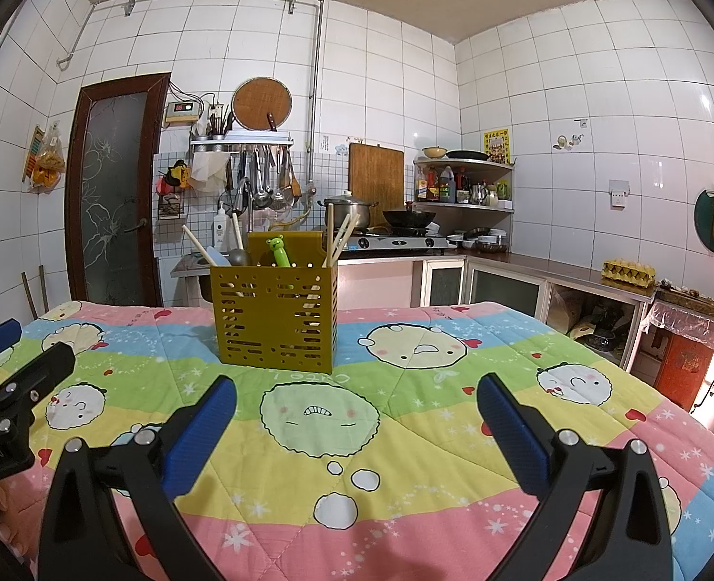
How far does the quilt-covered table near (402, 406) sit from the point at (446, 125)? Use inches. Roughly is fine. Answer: Just about 98 in.
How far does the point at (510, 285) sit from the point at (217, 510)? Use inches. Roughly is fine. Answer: Just about 62 in.
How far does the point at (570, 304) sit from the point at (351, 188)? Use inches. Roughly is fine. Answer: Just about 58 in.
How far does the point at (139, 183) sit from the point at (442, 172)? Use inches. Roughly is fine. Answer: Just about 80 in.
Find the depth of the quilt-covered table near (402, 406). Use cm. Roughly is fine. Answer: The depth is 28 cm.
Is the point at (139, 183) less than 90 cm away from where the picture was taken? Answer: Nope.
